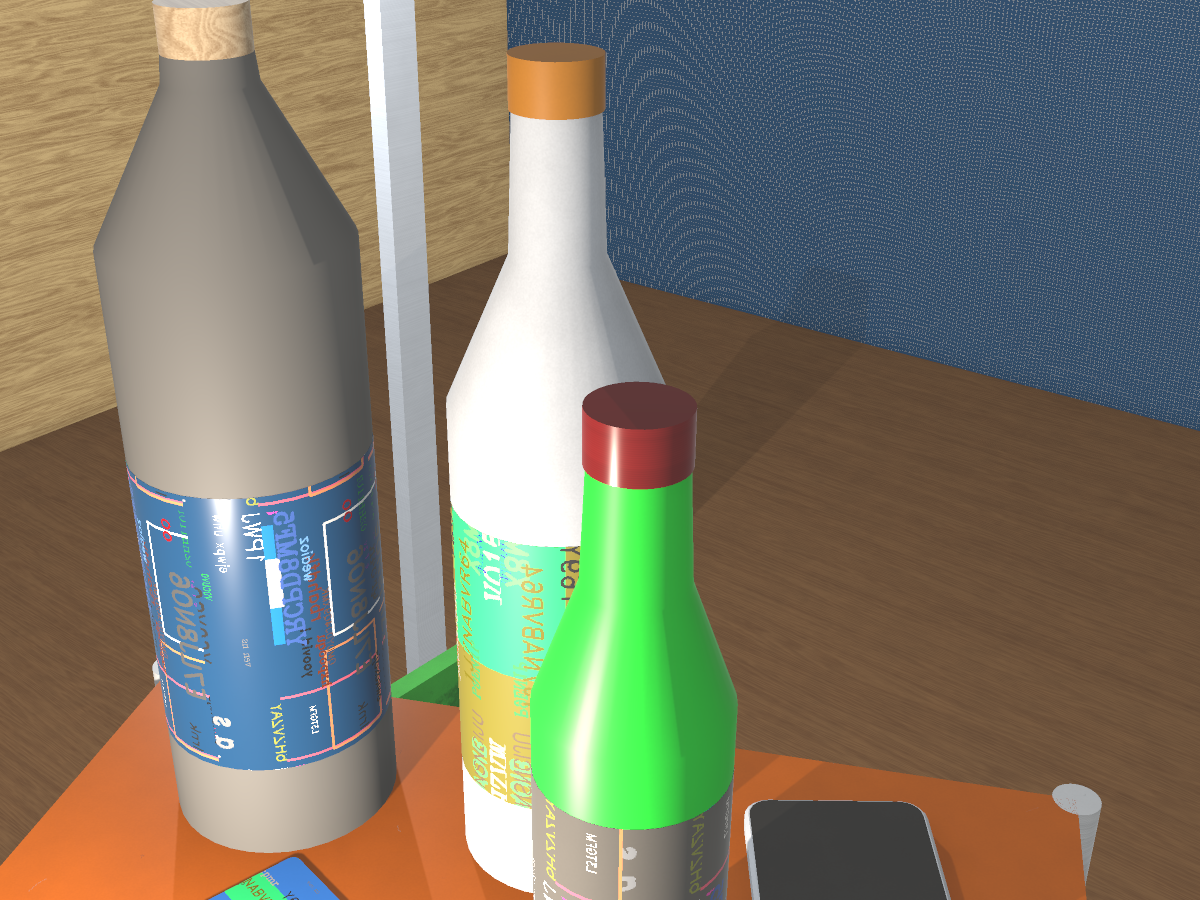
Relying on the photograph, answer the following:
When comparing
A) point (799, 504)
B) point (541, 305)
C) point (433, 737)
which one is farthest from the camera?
point (799, 504)

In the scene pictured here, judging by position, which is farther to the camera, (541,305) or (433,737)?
(433,737)

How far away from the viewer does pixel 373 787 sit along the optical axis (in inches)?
22.48

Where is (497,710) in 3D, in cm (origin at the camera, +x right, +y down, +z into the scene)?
(-3.6, 9.2, 50.7)

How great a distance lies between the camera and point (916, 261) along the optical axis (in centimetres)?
401.9

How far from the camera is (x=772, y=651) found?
9.183 feet

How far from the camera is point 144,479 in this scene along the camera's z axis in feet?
1.631

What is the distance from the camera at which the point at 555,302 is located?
0.451 meters

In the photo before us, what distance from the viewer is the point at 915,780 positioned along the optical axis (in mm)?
597

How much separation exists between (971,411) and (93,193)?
2.304 metres

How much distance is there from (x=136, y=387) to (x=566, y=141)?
0.547 ft

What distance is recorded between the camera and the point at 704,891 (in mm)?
422

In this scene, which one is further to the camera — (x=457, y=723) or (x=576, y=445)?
(x=457, y=723)

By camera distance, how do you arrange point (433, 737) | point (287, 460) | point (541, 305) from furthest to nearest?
point (433, 737)
point (287, 460)
point (541, 305)

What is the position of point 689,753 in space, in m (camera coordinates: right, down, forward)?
(0.024, 0.083, 0.394)

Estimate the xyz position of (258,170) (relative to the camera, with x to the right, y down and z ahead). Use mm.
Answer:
(-109, -89, 459)

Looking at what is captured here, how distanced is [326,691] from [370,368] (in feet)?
11.651

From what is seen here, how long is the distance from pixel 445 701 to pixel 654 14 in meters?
3.299

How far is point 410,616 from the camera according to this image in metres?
2.326

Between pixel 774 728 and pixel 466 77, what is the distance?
8.723 ft

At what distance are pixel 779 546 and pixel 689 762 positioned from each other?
2.793 m

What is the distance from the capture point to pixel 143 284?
457 mm
